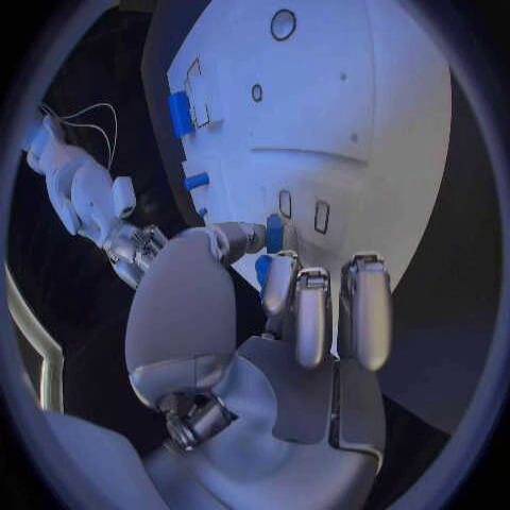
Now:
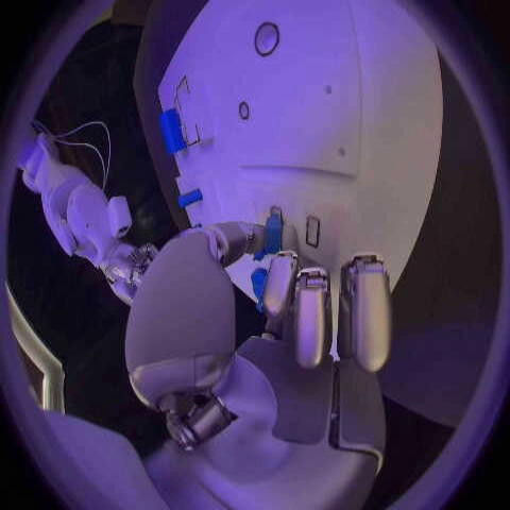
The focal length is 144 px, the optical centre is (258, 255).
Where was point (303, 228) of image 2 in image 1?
[311, 215]
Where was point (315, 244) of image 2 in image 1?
[323, 231]
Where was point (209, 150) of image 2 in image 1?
[219, 132]
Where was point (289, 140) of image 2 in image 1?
[302, 124]
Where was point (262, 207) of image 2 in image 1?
[271, 192]
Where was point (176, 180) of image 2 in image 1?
[183, 164]
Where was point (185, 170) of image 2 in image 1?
[192, 153]
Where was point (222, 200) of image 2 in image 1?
[229, 183]
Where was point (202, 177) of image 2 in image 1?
[210, 160]
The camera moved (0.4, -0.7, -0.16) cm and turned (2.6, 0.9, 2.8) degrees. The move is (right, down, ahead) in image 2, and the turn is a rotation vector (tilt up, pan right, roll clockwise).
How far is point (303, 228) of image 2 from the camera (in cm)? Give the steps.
Same point in image 1: (311, 215)
Lens distortion: too large to triangulate
Depth by eye ≈ 12.4 cm
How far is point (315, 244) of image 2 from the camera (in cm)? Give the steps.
Same point in image 1: (323, 231)
Lens distortion: small
Without the rotation = (323, 231) rotated by (-2.6, -0.9, -2.8) degrees = (319, 235)
Parallax in y = 235 - 244 = -9 px, too small to triangulate
Depth by eye ≈ 12.3 cm
